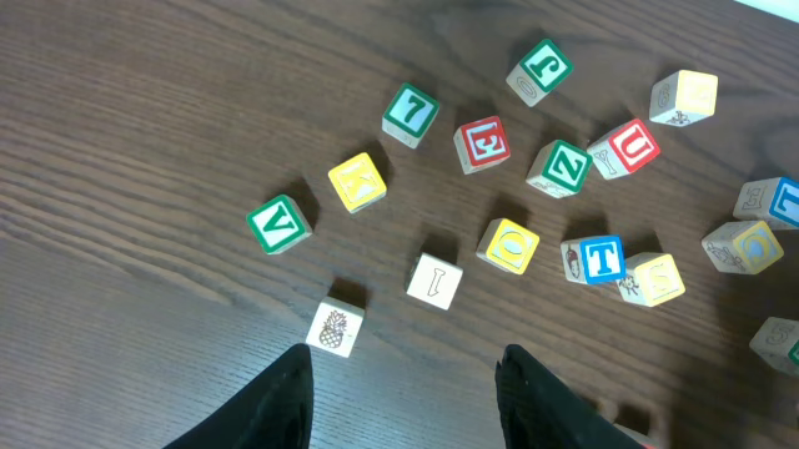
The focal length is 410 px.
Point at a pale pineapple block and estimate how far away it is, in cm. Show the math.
Location: (340, 317)
Edges: (327, 349), (344, 303)
Apparent size = √((344 - 327)² + (349 - 303)²) = 49 px
Physical size ≈ 3.2 cm
Depth = focal length · physical size / apparent size = 410 · 3.2 / 49 = 26.8 cm
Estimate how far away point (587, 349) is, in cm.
30.7
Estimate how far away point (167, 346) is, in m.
0.288
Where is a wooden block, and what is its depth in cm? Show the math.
Location: (412, 111)
Edges: (396, 137), (423, 93)
Apparent size = √((423 - 396)² + (137 - 93)²) = 52 px
Physical size ≈ 3.6 cm
Depth = focal length · physical size / apparent size = 410 · 3.6 / 52 = 28.4 cm
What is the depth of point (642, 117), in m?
0.320
